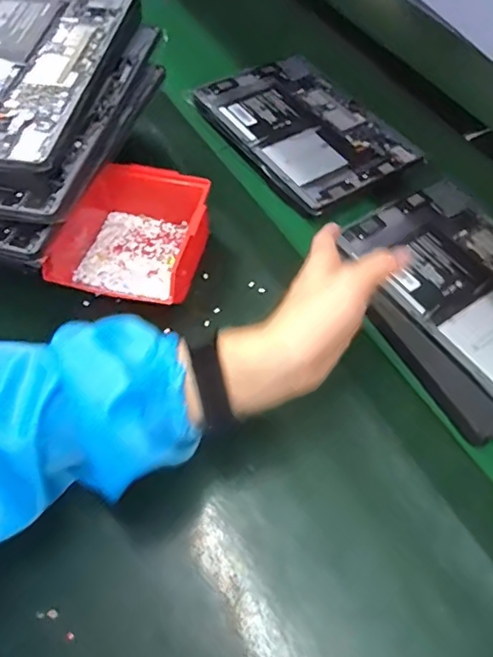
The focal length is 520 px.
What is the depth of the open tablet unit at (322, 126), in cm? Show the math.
Endpoints: (193, 91), (423, 158)
Physical size ≈ 28.8 cm
Size in the image = sqrt((423 - 193)^2 + (158 - 91)^2) = 240 px
Depth = focal length * physical size / size in the image = 520 * 28.8 / 240 = 62.4 cm
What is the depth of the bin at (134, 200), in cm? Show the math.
Endpoints: (59, 229), (199, 264)
Physical size ≈ 13.7 cm
Size in the image = sqrt((199 - 59)^2 + (264 - 229)^2) = 144 px
Depth = focal length * physical size / size in the image = 520 * 13.7 / 144 = 49.5 cm
